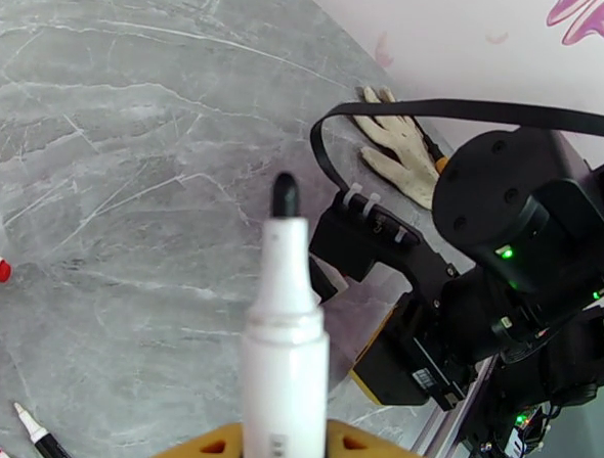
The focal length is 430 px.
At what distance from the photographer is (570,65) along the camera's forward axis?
48.8 cm

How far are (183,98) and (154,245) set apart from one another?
0.510 ft

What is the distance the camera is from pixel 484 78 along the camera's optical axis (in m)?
0.572

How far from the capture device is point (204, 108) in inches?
15.19

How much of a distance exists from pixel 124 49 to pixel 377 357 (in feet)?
1.173

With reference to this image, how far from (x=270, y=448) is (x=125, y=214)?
0.272m

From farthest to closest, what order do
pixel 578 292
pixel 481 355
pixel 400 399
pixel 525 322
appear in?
pixel 400 399 > pixel 481 355 > pixel 525 322 > pixel 578 292

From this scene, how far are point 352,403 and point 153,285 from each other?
0.594 feet

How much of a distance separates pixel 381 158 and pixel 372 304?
0.572 ft

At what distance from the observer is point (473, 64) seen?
57.2 cm

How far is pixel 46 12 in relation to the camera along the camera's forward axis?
1.110 feet

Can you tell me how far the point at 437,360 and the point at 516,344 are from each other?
4.9cm

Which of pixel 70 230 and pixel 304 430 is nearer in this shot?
pixel 304 430

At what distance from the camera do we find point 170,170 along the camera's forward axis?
338mm

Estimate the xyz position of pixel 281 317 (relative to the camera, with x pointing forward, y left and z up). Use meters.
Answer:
(0.065, 0.003, -0.014)

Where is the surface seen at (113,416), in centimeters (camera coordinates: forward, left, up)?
(23.3, 11.9, -12.0)

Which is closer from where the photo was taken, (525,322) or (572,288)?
(572,288)

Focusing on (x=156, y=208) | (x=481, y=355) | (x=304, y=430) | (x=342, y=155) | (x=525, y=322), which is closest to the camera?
(x=304, y=430)

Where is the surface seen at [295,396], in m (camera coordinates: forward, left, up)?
(0.064, 0.001, -0.026)

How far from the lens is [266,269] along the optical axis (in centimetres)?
6.8

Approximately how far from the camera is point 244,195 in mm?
365

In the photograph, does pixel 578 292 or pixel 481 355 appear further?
pixel 481 355

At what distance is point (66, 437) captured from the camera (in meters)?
0.211
